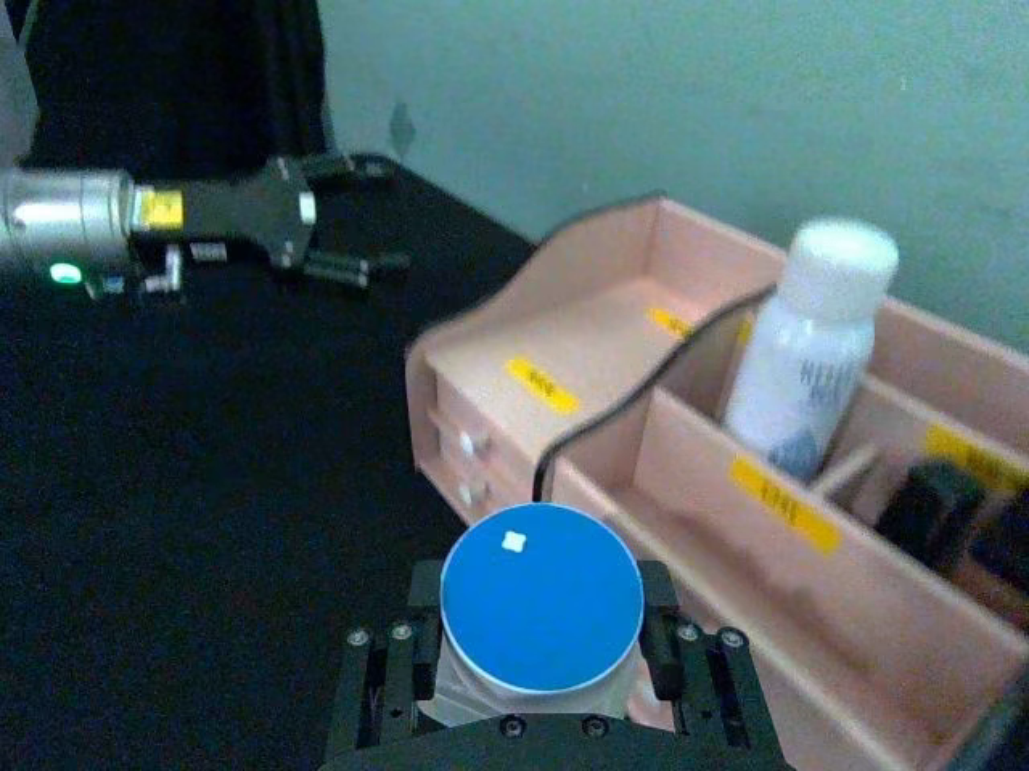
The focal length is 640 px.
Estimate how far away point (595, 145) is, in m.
0.546
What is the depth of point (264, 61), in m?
0.857
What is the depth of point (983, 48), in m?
0.314
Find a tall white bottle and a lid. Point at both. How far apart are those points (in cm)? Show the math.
Tall white bottle: at (809, 352), depth: about 23.2 cm
Lid: at (541, 593), depth: about 14.5 cm
Gap in the image plane: about 11.9 cm
Depth gap = 23.2 - 14.5 = 8.7 cm
Distance = sqrt(gap in the image plane^2 + depth gap^2) = sqrt(11.9^2 + 8.7^2) = 14.7 cm
